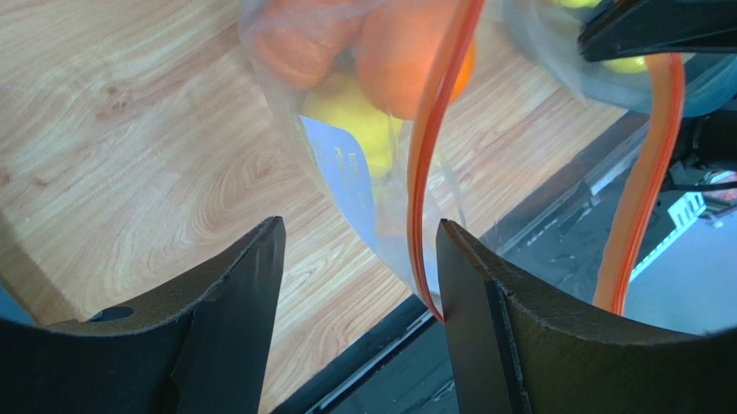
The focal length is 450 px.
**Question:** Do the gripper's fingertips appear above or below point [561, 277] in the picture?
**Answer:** above

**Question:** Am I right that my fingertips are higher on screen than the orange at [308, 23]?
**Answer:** no

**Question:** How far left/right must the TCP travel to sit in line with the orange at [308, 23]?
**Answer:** left 0.038 meters

